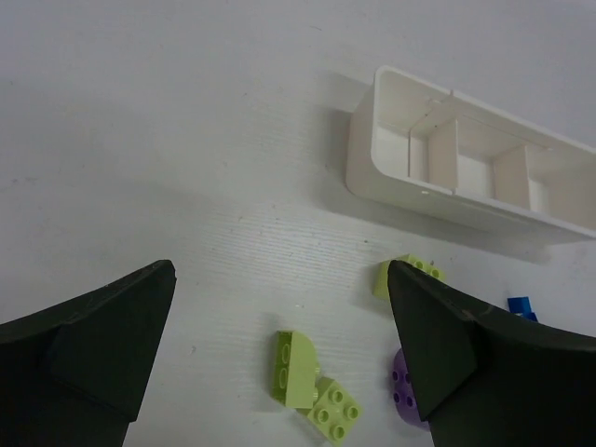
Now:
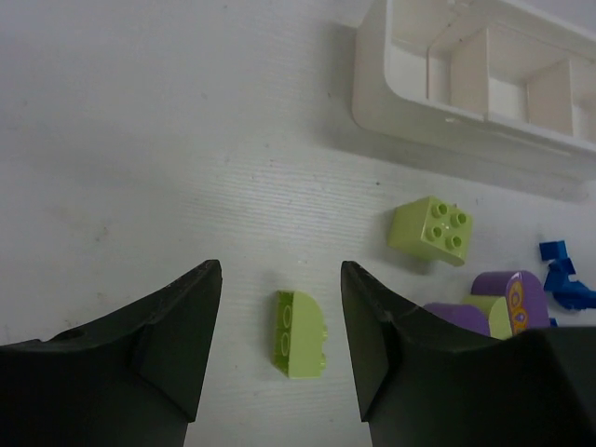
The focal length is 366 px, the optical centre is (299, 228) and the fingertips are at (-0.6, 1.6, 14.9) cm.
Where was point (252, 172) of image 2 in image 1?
[261, 228]
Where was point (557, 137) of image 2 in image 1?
[514, 209]
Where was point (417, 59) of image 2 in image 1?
[401, 138]
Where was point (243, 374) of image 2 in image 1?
[243, 405]
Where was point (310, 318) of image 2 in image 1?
[306, 355]
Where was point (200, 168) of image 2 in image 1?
[217, 222]
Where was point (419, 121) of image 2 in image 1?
[400, 192]
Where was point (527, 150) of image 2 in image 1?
[491, 218]
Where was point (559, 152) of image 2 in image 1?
[518, 221]
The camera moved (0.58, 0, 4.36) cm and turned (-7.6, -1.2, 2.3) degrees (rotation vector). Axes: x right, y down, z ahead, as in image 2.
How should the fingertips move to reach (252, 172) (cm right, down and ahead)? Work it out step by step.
Match in image 1: (261, 228)
Lens distortion: small
Without the rotation = (261, 228) rotated by (7.6, 1.2, -2.3) degrees = (267, 181)
Parallax in x = 267 - 252 = 15 px
Pixels from centre = 267 - 299 = -32 px
Depth = (focal length * move right - pixels from centre * move ahead) / parallax = (366 * 0.58 - (-32) * 4.36) / 15 = (212.28 - (-139.52)) / 15 = 351.8 / 15 = 23.5 cm
Right of the camera = (x - centre x) * depth / focal length = (252 - 299) * 23.5 / 366 = -3.0 cm
Down from the camera = (y - centre y) * depth / focal length = (172 - 228) * 23.5 / 366 = -3.6 cm
Offset = (right, down, depth) - fingertips = (-3.0, -3.6, 23.5) - (-0.6, 1.6, 14.9) = (-2.4, -5.2, 8.6) cm
Between the fingers? no
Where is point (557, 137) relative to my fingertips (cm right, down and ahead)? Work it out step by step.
Match in image 1: (514, 209)
Lens distortion: small
Without the rotation = (514, 209) rotated by (7.6, 1.2, -2.3) degrees = (526, 150)
Parallax in x = 526 - 557 = -31 px
Pixels from centre = 526 - 299 = 227 px
Depth = (focal length * move right - pixels from centre * move ahead) / parallax = (366 * 0.58 - 227 * 4.36) / (-31) = (212.28 - 989.72) / (-31) = -777.44 / (-31) = 25.1 cm
Right of the camera ~ 17.9 cm
Down from the camera ~ -6.4 cm
Offset = (right, down, depth) - fingertips = (17.9, -6.4, 25.1) - (-0.6, 1.6, 14.9) = (18.5, -8.0, 10.2) cm
Between the fingers? no
